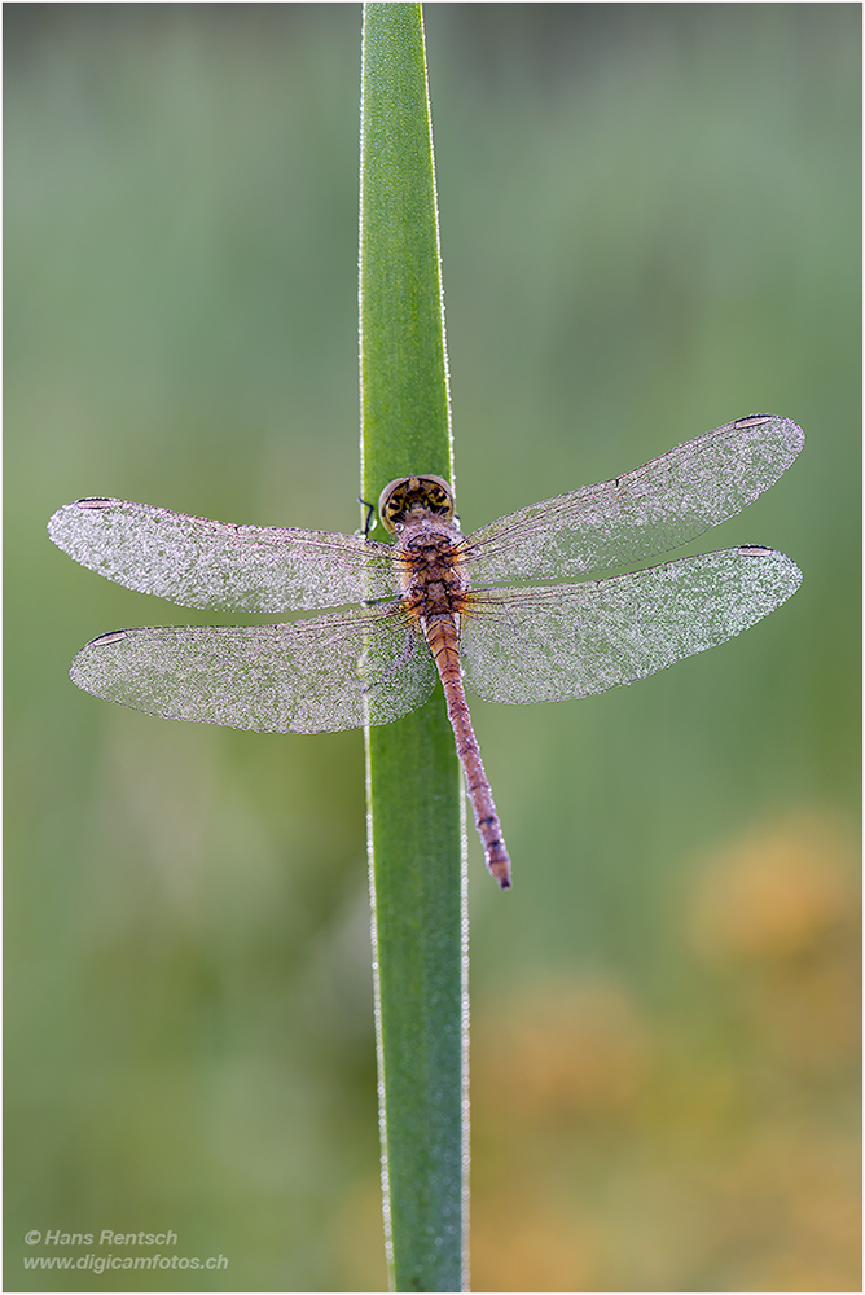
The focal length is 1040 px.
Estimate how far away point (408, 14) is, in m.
0.070
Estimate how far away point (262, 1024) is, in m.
0.119
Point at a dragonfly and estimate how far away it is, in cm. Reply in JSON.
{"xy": [437, 601], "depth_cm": 8.5}
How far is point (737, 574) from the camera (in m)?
0.080
